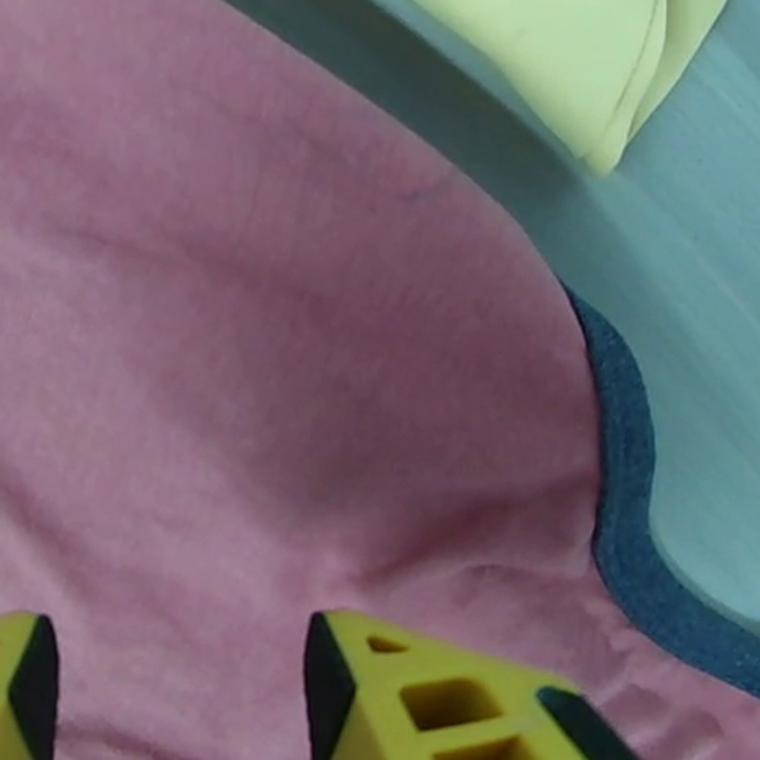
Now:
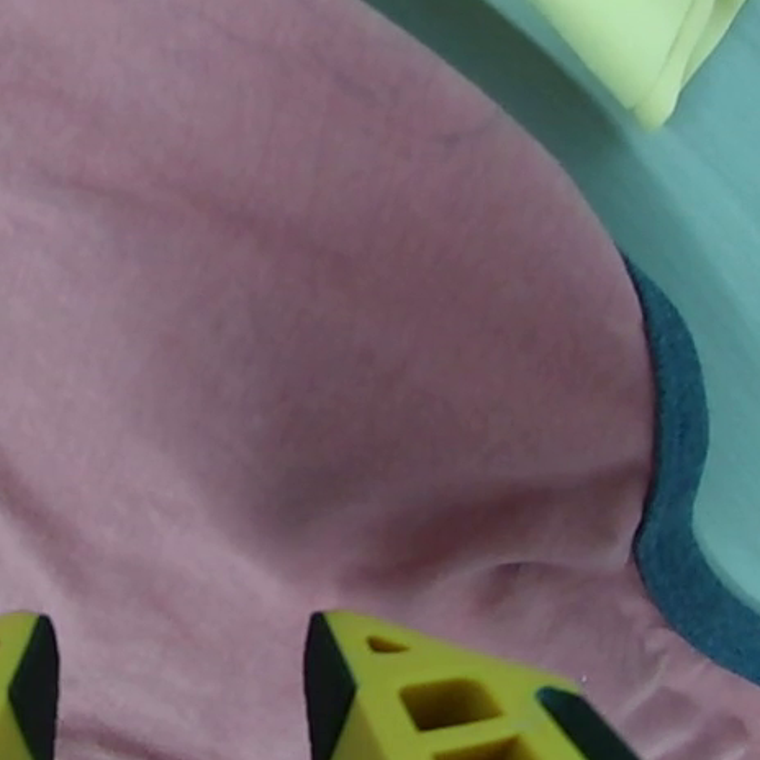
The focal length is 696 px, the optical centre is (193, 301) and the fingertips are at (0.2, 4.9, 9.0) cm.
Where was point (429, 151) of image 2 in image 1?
[393, 206]
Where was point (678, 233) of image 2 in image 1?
[629, 267]
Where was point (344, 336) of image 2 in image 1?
[322, 367]
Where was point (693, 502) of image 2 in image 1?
[648, 509]
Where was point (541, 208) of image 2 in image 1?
[492, 253]
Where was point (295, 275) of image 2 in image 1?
[279, 315]
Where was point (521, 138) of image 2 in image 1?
[474, 193]
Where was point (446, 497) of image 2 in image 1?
[416, 507]
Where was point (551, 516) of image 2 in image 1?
[510, 524]
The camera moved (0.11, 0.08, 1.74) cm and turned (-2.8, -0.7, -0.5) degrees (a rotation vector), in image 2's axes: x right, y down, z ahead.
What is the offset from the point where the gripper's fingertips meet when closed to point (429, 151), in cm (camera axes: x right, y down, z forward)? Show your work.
Match in image 1: (393, 206)
Lens distortion: too large to triangulate
Depth: about 10.5 cm
Right of the camera: about 3.8 cm
Down from the camera: about -2.4 cm
From the fingertips = (right, down, depth) - fingertips = (3.8, -2.4, 10.5) - (0.2, 4.9, 9.0) = (3.6, -7.3, 1.5) cm
Would the fingertips close on that exact spot? no
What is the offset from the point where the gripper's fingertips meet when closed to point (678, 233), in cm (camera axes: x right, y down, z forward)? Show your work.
Match in image 1: (629, 267)
Lens distortion: too large to triangulate
Depth: about 11.4 cm
Right of the camera: about 10.0 cm
Down from the camera: about -1.4 cm
From the fingertips = (right, down, depth) - fingertips = (10.0, -1.4, 11.4) - (0.2, 4.9, 9.0) = (9.8, -6.3, 2.4) cm
Would the fingertips close on that exact spot? no
